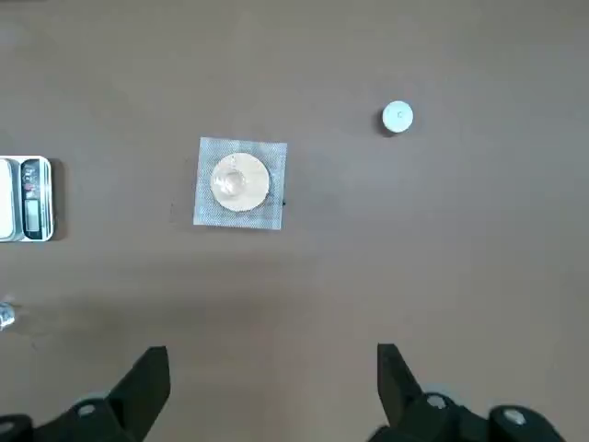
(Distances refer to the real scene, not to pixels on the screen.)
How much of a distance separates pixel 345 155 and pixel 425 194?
0.162 m

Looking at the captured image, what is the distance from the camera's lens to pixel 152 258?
645 mm

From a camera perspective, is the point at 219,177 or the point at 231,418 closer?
the point at 219,177

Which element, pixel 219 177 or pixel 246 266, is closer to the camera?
pixel 219 177

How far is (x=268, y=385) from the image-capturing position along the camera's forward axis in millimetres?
657

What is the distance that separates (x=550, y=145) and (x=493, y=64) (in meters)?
0.180

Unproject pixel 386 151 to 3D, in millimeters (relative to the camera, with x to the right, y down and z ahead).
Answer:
(162, -128, 640)

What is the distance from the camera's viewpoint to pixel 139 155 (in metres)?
0.637

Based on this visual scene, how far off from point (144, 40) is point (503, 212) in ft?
2.353

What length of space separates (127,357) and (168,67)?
532 millimetres

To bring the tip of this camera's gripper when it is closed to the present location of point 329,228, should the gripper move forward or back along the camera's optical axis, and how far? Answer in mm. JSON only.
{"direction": "forward", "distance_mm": 490}

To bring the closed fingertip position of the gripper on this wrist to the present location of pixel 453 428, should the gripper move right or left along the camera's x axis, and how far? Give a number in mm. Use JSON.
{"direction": "right", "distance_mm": 48}

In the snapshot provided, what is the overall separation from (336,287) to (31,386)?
0.590 m

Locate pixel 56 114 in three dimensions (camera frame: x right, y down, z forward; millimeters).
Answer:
(-427, -193, 631)

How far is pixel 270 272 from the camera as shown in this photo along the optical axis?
648 mm

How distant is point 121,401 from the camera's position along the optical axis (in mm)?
107

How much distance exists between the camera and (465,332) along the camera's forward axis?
655 mm

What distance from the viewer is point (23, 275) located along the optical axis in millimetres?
643

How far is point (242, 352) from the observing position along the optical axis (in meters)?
0.654

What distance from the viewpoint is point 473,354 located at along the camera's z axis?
2.155ft

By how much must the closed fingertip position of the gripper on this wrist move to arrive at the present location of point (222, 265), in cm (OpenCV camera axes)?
(-12.5, 2.4, 49.1)

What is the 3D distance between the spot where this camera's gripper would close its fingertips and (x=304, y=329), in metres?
0.518

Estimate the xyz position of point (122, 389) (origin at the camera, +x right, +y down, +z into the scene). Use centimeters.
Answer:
(-5.3, 5.2, 10.9)

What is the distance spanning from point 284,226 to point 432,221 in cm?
26.7
